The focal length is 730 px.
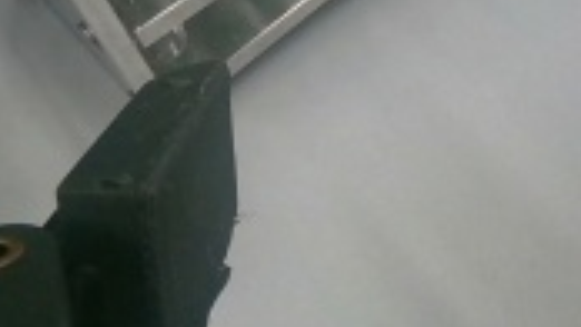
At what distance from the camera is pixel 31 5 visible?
251 mm

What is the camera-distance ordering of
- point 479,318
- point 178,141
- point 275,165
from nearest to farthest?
1. point 178,141
2. point 479,318
3. point 275,165

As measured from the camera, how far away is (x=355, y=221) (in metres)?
0.186

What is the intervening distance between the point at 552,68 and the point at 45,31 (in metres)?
0.160

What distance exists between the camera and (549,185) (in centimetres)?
17.9

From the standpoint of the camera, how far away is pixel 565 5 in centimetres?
20.5

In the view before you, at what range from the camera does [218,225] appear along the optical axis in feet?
0.326

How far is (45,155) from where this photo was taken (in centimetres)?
21.8

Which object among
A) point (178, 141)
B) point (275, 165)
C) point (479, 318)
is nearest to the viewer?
point (178, 141)

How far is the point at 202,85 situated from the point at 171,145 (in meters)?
0.017

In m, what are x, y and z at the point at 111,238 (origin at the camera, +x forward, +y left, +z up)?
(0.076, 0.018, -0.007)

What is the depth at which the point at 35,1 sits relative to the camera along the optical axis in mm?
251

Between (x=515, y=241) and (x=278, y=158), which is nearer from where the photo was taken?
(x=515, y=241)

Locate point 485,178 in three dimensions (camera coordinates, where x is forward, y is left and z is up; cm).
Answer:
(18.4, -5.1, -0.4)

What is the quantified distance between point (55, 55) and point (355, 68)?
0.097 m

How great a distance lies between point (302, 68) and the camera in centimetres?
21.4

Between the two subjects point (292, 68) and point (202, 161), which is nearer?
point (202, 161)

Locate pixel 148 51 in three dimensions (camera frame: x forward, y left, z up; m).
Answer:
(0.187, 0.035, 0.028)

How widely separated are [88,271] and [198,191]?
0.70 inches

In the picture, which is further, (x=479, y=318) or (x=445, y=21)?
(x=445, y=21)

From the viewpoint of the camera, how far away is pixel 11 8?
252 millimetres

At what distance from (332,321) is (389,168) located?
4.3 centimetres
